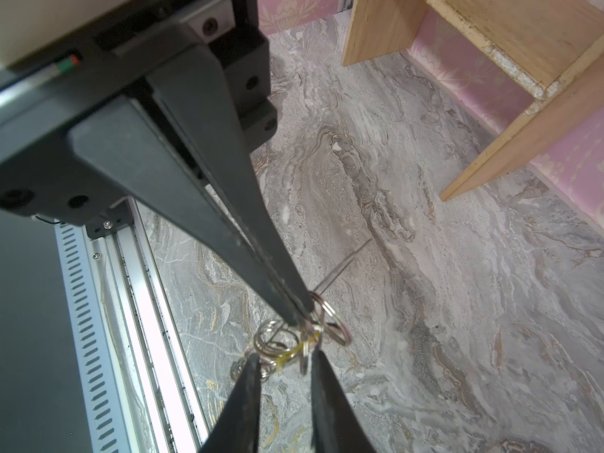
does the spot at pixel x=135, y=194 sit further than 2 inches away from the lens
Answer yes or no. -> yes
Estimate how far the spot at pixel x=74, y=26 lies from the spot at pixel x=430, y=24 in the physical scene. -> about 30 inches
Depth check: is the spot at pixel x=173, y=433 in front of the spot at pixel x=371, y=45 from the camera's point of view? Answer yes or no. -> yes
Which of these two is further from the camera: the spot at pixel x=139, y=418, the spot at pixel x=430, y=24? -> the spot at pixel x=430, y=24
Would you say the spot at pixel x=76, y=299 lies more than 30 inches from where the camera is? Answer yes or no. -> no
